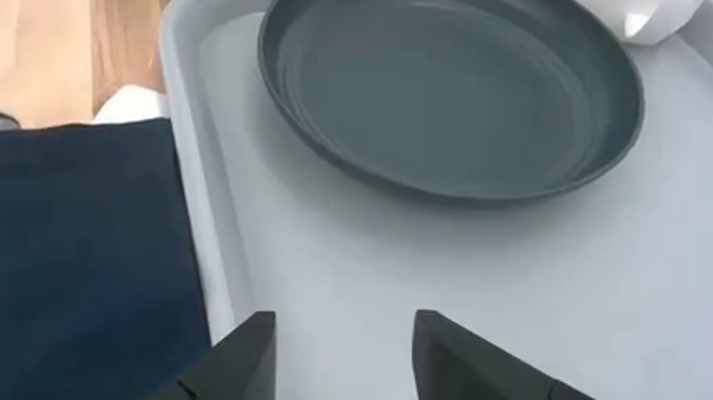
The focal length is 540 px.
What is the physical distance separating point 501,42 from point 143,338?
10.63 inches

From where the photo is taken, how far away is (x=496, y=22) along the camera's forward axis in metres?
0.355

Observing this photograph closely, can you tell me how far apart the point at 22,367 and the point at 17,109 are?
154 mm

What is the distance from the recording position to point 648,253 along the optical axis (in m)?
0.274

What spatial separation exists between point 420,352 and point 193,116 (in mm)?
199

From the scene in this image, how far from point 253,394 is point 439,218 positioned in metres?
0.204

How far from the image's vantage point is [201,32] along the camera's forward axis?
0.325 m

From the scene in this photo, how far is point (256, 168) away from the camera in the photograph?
0.897 feet

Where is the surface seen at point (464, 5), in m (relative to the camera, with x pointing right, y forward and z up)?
(0.065, 0.358, 0.120)

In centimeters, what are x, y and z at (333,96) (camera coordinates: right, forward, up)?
(-1.3, 30.4, 5.6)

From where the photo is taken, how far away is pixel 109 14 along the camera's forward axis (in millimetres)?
337

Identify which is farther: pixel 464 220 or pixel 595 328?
pixel 464 220

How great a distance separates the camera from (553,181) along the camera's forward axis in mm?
284

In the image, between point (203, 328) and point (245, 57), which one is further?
point (245, 57)

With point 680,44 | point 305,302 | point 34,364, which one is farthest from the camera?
point 680,44

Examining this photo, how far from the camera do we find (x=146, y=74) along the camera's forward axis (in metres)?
0.307

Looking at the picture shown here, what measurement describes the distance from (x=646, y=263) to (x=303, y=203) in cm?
16.4

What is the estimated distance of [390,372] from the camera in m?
0.217

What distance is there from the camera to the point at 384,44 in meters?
0.335

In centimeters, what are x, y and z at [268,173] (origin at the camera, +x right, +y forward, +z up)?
(-4.4, 27.2, 1.3)

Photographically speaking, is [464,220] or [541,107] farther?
[541,107]

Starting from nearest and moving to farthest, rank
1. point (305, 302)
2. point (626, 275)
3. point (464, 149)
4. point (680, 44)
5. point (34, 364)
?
point (34, 364) < point (305, 302) < point (626, 275) < point (464, 149) < point (680, 44)

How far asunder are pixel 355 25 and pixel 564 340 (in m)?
0.211
